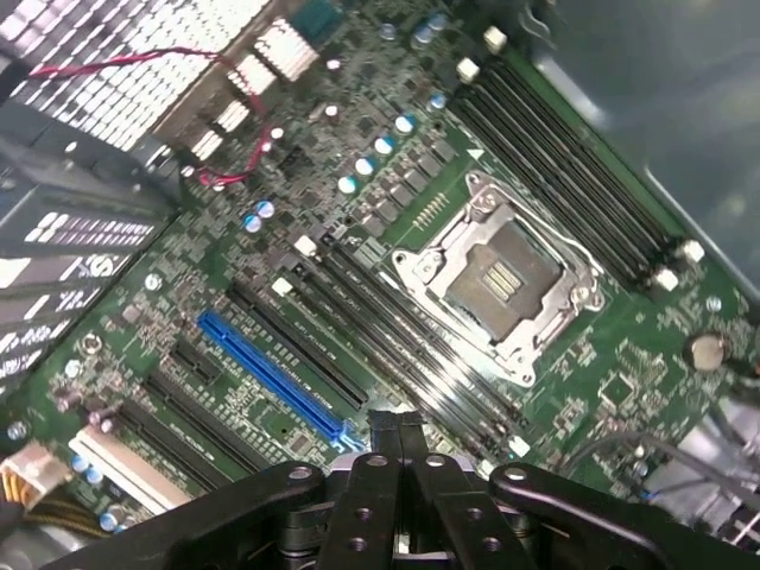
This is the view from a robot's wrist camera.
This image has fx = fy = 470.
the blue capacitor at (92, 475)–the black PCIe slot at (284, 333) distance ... 11.8 centimetres
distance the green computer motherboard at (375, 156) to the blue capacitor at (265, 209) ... 6.1 centimetres
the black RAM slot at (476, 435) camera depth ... 25.1 centimetres
